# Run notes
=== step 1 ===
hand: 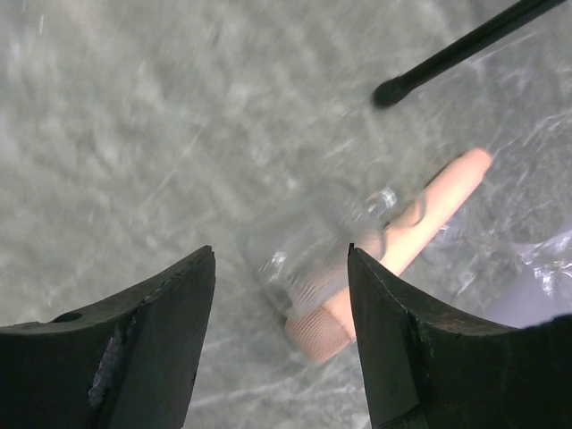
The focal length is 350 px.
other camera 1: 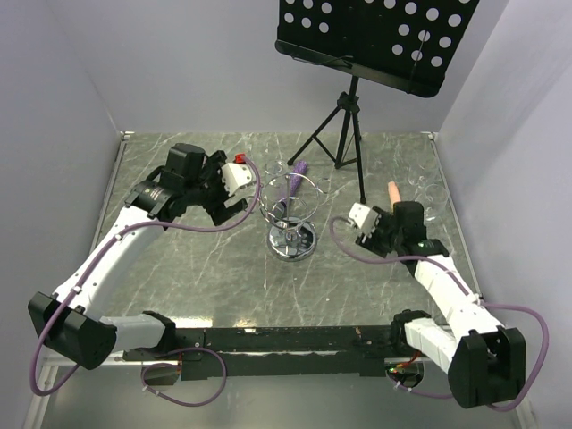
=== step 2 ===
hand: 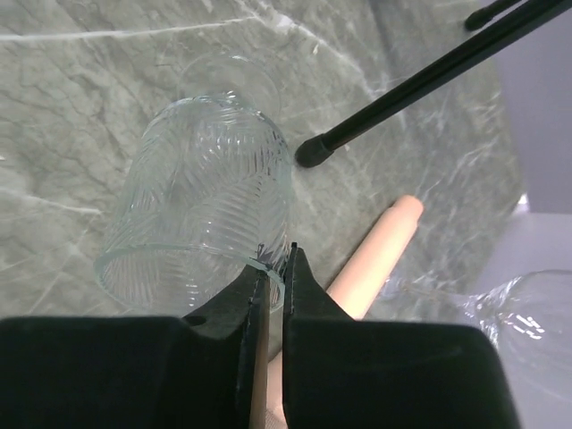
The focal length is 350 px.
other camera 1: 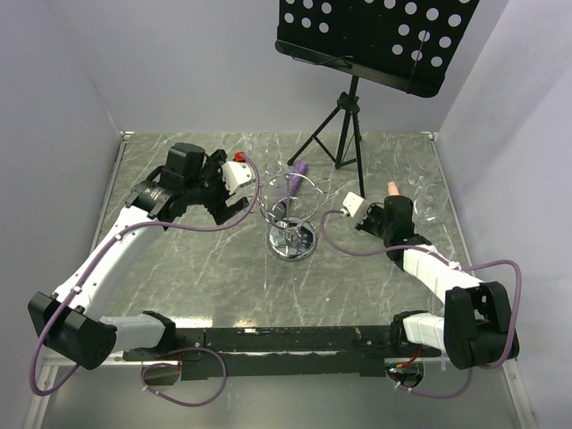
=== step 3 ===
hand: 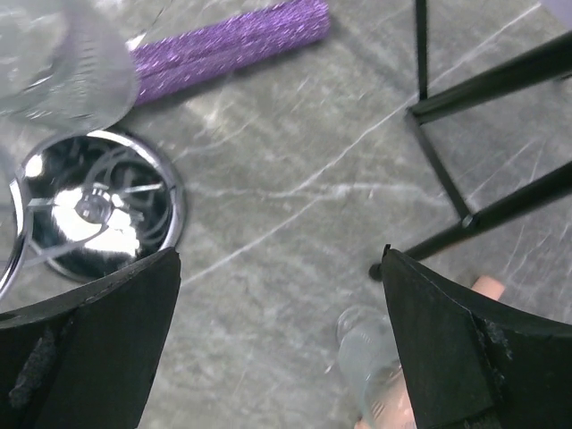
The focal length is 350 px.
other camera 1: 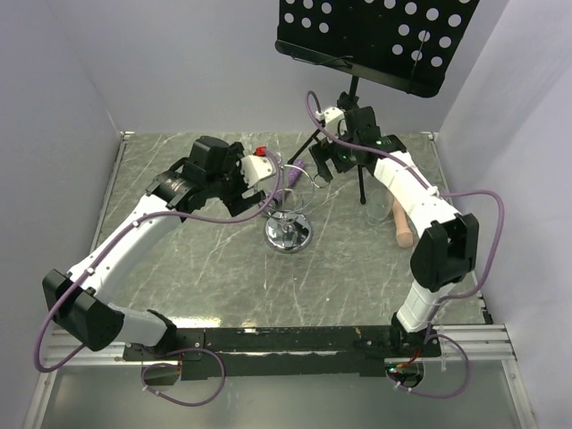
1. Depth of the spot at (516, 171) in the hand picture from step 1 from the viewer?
Seen from the camera, the spot at (516, 171) in the hand picture from step 1 lies at a depth of 0.378 m.
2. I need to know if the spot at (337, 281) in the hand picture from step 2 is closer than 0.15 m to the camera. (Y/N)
N
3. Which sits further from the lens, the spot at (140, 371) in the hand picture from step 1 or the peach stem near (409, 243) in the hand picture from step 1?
Given the peach stem near (409, 243) in the hand picture from step 1 and the spot at (140, 371) in the hand picture from step 1, the farther one from the lens is the peach stem near (409, 243) in the hand picture from step 1.
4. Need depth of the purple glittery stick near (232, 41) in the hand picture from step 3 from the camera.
The purple glittery stick near (232, 41) in the hand picture from step 3 is at a depth of 0.298 m.
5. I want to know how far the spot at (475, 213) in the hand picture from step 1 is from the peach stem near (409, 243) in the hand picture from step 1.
In the real scene, the spot at (475, 213) in the hand picture from step 1 and the peach stem near (409, 243) in the hand picture from step 1 are separated by 0.130 m, point to point.
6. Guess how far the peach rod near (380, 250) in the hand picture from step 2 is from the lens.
By my estimate, the peach rod near (380, 250) in the hand picture from step 2 is 0.277 m from the camera.
